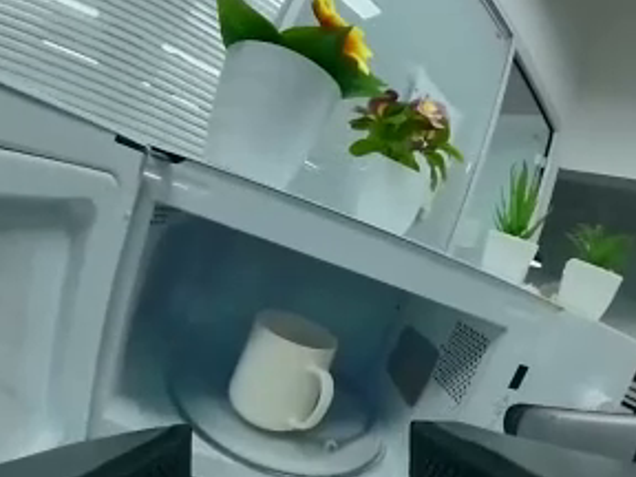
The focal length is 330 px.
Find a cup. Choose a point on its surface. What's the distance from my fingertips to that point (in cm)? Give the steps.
Where the fingertips would meet: at (328, 417), depth ≈ 11.0 cm
Cup: at (279, 374), depth ≈ 27.7 cm
Ahead = object depth − fingertip depth = 27.7 − 11.0 = 16.7 cm
Right of the fingertips ≈ -3.1 cm
Down from the fingertips ≈ 4.1 cm
Distance = √(ahead² + right² + down²) = √(16.7² + (-3.1)² + 4.1²) = 17.5 cm
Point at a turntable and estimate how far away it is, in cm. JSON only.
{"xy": [350, 458], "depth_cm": 28.8}
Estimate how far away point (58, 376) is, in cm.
17.2
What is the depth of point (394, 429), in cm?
34.5
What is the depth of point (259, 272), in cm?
48.0
